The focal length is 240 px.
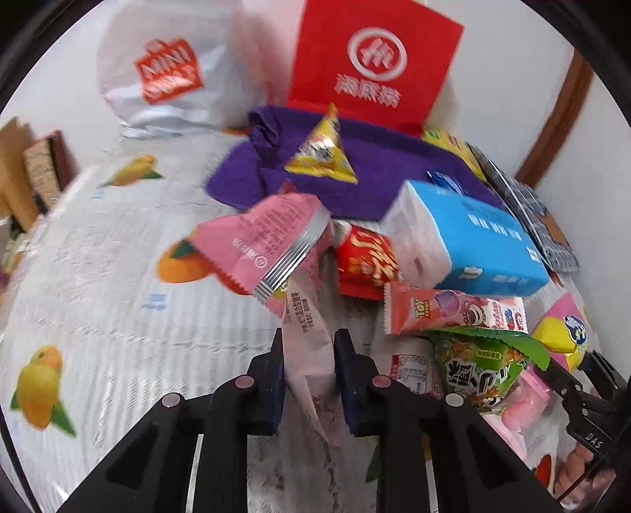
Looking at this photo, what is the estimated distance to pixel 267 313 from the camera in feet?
0.462

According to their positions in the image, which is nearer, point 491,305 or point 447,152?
point 491,305

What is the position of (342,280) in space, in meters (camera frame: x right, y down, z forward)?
(0.018, 0.004, 0.143)

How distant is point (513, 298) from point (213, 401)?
0.202 m

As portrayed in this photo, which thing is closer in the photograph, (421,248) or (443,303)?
(443,303)

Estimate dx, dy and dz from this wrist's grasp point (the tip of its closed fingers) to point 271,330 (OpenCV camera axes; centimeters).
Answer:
(-2.3, -0.3, 0.5)

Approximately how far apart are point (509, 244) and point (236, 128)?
0.358 m

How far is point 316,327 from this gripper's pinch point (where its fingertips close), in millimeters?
36

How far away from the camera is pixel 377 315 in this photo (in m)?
0.151

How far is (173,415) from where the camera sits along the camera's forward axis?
57 mm

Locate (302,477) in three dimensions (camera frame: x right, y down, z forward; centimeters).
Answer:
(-0.4, 9.6, 8.4)

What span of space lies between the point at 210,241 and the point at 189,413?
7.9cm

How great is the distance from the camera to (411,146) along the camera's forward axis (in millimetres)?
330

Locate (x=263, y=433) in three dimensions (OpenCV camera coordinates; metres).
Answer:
(-0.016, 0.051, 0.065)

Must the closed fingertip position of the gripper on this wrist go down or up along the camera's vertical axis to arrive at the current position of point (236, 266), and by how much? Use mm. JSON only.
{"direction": "up", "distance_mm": 38}

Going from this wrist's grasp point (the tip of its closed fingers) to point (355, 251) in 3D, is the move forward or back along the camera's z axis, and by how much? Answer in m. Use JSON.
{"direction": "forward", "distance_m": 0.021}

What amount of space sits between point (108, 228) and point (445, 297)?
0.847 ft

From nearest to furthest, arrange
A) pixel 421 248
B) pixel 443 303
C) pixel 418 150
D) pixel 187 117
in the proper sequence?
pixel 443 303, pixel 421 248, pixel 187 117, pixel 418 150

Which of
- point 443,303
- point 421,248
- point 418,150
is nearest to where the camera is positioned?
point 443,303

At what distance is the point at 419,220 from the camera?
0.151 m

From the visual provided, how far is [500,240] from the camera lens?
0.466 feet

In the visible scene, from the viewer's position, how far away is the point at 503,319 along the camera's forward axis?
0.397ft

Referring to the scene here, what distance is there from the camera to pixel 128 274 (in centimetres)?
13.4

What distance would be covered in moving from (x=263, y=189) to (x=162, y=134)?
0.254 meters

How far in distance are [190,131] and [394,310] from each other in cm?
34.7

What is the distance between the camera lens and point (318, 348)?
0.094 metres
